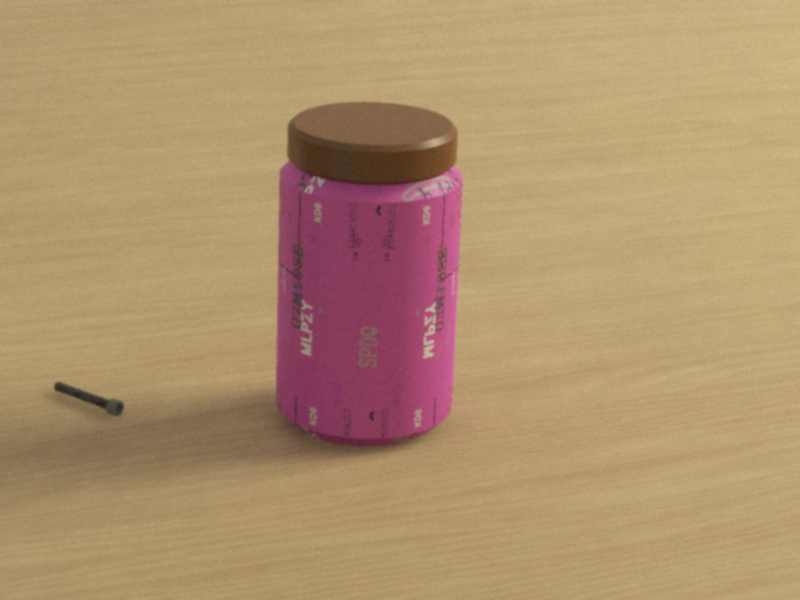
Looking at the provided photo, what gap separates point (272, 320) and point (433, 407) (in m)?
0.14

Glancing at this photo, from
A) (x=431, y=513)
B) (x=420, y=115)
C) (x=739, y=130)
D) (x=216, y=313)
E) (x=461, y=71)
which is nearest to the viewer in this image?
(x=431, y=513)

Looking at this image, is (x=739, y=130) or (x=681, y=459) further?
(x=739, y=130)

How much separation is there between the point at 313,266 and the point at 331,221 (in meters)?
0.02

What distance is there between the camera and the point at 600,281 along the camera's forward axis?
96.1cm

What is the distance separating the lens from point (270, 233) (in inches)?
39.73

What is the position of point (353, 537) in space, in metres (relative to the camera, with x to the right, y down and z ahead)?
(-0.016, 0.081, 0.708)

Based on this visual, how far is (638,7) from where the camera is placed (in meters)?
1.53

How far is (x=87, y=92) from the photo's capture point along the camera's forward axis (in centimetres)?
124.5

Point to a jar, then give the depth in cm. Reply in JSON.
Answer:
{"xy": [368, 272], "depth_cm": 74.8}

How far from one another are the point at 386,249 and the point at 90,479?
0.14 metres

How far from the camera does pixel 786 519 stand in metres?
0.73

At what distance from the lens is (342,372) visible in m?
0.76

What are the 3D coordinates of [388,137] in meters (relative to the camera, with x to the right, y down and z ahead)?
(-0.004, -0.059, 0.746)

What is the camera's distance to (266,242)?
1.00 meters

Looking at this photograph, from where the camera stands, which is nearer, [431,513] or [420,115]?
[431,513]

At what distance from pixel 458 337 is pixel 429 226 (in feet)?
0.47

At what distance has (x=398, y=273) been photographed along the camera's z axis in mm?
750
